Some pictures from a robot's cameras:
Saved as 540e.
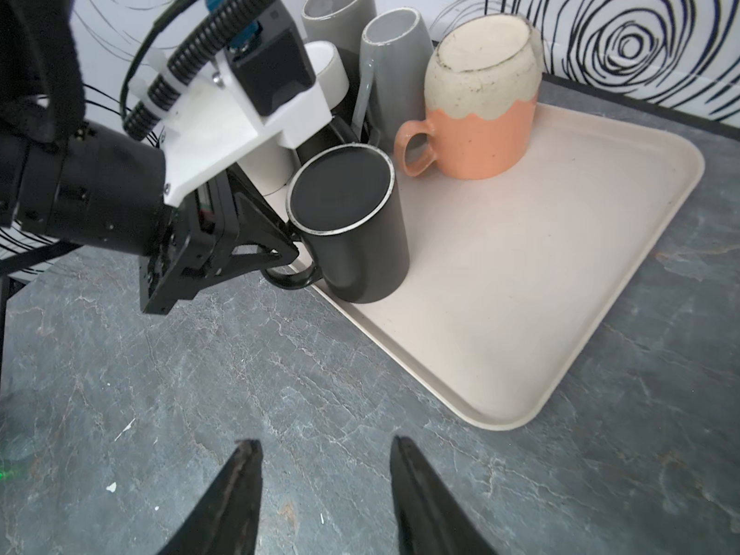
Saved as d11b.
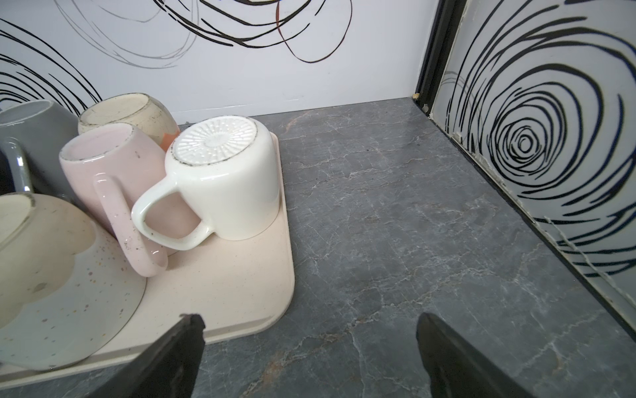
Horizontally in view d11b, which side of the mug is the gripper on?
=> right
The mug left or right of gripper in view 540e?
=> right
